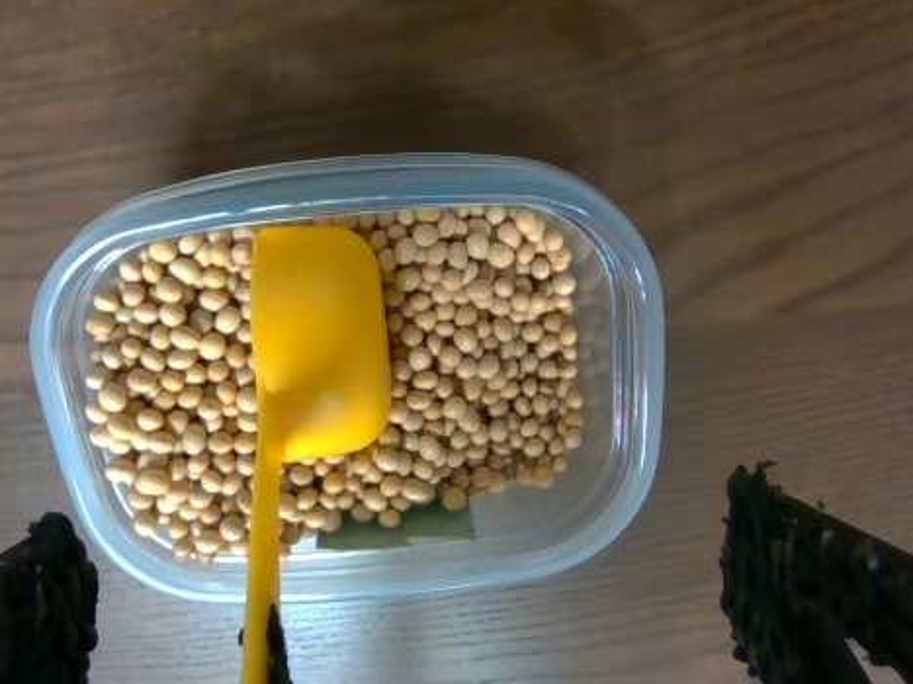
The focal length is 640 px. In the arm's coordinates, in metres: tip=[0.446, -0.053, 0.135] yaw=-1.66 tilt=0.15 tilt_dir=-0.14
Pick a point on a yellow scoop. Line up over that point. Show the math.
Yellow scoop: at (319, 342)
Spot straight below the gripper: (384, 393)
Gap right in the image ≈ -0.015 m
Gap up in the image ≈ 0.014 m
Image right, in the arm's axes = (cos(yaw), sin(yaw)) = (cos(-1.66), sin(-1.66)) = (-0.089, -0.996)
Image up, in the arm's axes = (-sin(yaw), cos(yaw)) = (0.996, -0.089)
Move = gap right × image right + gap up × image up = -0.015 × (-0.089, -0.996) + 0.014 × (0.996, -0.089) = (0.015, 0.014) m
Goal = tip + move = (0.446, -0.053) + (0.015, 0.014) = (0.461, -0.039) m
Distance to move = √(0.015² + 0.014²) = 0.021 m
Lined up before the move (within 0.02 m)? 0.021 ≥ 0.02, so no
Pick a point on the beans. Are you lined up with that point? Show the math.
Beans: at (479, 352)
Spot straight below the gripper: (384, 393)
Gap right in the image ≈ 0.028 m
Gap up in the image ≈ 0.002 m
Image right, in the arm's axes = (cos(yaw), sin(yaw)) = (cos(-1.66), sin(-1.66)) = (-0.089, -0.996)
Image up, in the arm's axes = (-sin(yaw), cos(yaw)) = (0.996, -0.089)
Move = gap right × image right + gap up × image up = 0.028 × (-0.089, -0.996) + 0.002 × (0.996, -0.089) = (-0.001, -0.028) m
Goal = tip + move = (0.446, -0.053) + (-0.001, -0.028) = (0.445, -0.081) m
Distance to move = √((-0.001)² + (-0.028)²) = 0.028 m
Lined up (within 0.02 m)? 0.028 ≥ 0.02, so no
